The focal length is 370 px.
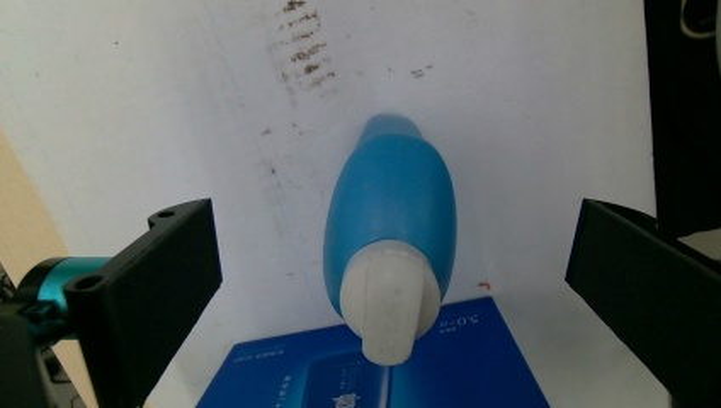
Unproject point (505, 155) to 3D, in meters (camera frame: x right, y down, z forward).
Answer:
(0.115, -0.039, 0.292)

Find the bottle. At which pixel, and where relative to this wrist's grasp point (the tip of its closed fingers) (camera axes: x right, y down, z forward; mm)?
(390, 218), offset (1, 3, 20)

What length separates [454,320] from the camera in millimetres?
307

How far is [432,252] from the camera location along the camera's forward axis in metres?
0.133

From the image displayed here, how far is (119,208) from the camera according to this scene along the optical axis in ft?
1.035

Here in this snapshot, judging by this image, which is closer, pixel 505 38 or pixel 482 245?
pixel 505 38

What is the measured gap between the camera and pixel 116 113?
0.291m

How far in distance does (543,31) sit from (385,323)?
0.825 ft

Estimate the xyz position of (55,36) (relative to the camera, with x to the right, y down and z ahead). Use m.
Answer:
(-0.229, -0.126, 0.275)

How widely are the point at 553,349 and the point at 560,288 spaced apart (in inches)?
2.53

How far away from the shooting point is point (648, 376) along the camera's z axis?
1.140 ft

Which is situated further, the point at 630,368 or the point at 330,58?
the point at 630,368

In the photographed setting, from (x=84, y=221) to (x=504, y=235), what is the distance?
36.3 centimetres

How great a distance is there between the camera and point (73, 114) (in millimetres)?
292

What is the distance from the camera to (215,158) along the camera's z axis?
300 mm

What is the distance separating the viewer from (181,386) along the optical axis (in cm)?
37.1

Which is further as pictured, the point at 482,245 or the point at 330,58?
the point at 482,245

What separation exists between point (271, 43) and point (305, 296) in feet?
0.699
